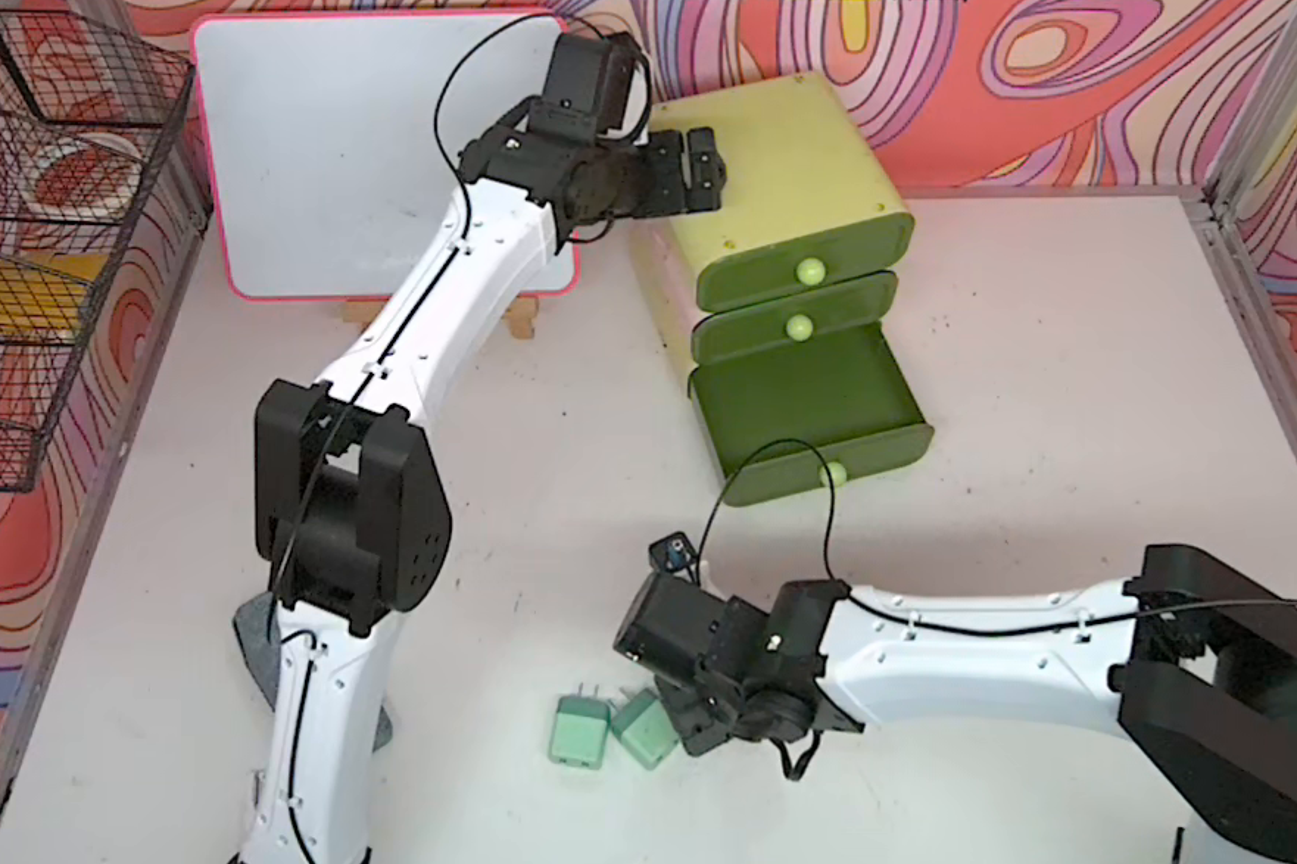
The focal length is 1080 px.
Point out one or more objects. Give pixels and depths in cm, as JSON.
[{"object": "green top drawer", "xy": [873, 243], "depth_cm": 92.2}, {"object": "yellow item in left basket", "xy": [0, 298], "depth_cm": 72.9}]
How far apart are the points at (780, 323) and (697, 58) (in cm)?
32.8
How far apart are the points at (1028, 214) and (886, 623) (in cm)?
77.8
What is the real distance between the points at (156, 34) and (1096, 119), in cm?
99.5
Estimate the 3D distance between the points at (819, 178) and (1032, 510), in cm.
37.1
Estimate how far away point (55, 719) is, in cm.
87.6
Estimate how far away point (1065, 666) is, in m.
0.498
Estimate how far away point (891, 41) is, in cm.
111.5
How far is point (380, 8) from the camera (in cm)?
107.6
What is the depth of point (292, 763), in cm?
62.2
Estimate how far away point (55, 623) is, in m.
0.964
